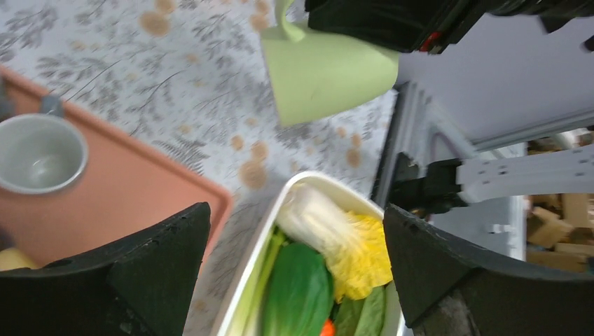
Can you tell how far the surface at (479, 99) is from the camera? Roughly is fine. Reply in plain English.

Roughly 746 mm from the viewpoint.

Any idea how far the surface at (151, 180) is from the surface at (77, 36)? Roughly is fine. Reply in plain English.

Roughly 209 mm in a straight line.

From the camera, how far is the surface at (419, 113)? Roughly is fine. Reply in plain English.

Looks like 746 mm.

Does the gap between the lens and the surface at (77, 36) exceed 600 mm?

No.

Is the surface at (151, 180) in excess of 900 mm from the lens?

No.

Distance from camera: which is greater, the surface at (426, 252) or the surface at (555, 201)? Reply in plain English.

the surface at (555, 201)

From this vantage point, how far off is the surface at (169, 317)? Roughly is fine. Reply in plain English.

I'd estimate 104 mm.

